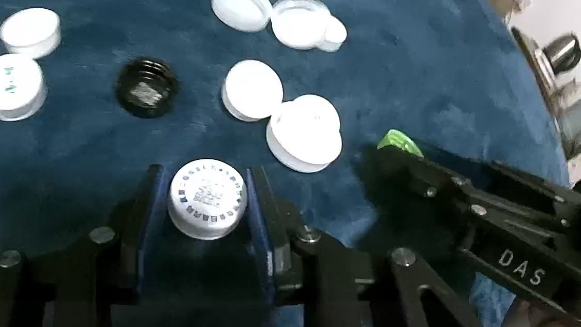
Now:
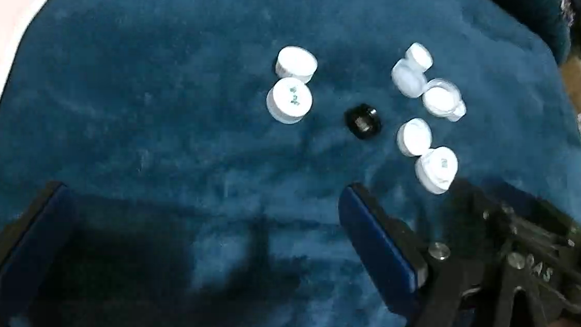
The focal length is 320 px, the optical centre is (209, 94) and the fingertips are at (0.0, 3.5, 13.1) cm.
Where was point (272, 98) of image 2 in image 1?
out of view
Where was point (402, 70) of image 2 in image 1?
out of view
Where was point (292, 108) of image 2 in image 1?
[8, 98]
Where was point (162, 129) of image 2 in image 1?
out of view
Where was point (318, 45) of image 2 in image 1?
out of view
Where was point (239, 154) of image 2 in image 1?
out of view
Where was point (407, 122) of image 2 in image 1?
[230, 70]
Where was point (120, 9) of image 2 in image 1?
out of view
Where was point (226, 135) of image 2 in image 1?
out of view
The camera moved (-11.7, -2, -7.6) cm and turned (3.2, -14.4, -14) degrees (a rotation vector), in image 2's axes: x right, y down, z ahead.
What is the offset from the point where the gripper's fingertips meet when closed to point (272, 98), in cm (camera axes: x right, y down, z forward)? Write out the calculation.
Same point in image 1: out of view, so can't triangulate
Depth by eye ~ 22.5 cm
Right of the camera = (x - centre x) * depth / focal length = (272 - 209) * 22.5 / 320 = 4.4 cm
Down from the camera = (y - centre y) * depth / focal length = (98 - 94) * 22.5 / 320 = 0.3 cm
From the fingertips = (right, down, depth) - fingertips = (4.4, 0.3, 22.5) - (0.0, 3.5, 13.1) = (4.4, -3.2, 9.4) cm
Between the fingers? no
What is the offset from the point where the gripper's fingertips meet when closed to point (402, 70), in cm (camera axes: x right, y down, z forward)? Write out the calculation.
Same point in image 1: out of view, so can't triangulate
Depth by eye ~ 28.3 cm
Right of the camera ~ 19.8 cm
Down from the camera ~ -2.5 cm
From the fingertips = (right, down, depth) - fingertips = (19.8, -2.5, 28.3) - (0.0, 3.5, 13.1) = (19.8, -6.0, 15.2) cm
Between the fingers? no
